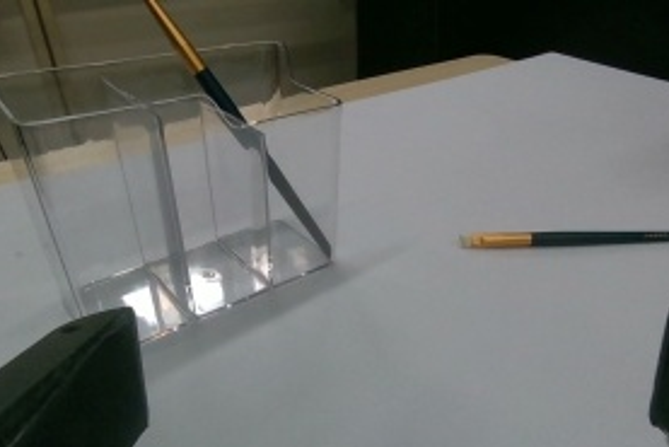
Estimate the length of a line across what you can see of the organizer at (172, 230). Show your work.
Physical size ≈ 11.8 cm
Edge pixels: (157, 57), (190, 323)
Apparent size = √((190 - 157)² + (323 - 57)²) = 268 px
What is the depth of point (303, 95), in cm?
25.0
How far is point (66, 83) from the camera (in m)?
0.207
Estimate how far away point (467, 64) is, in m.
0.697
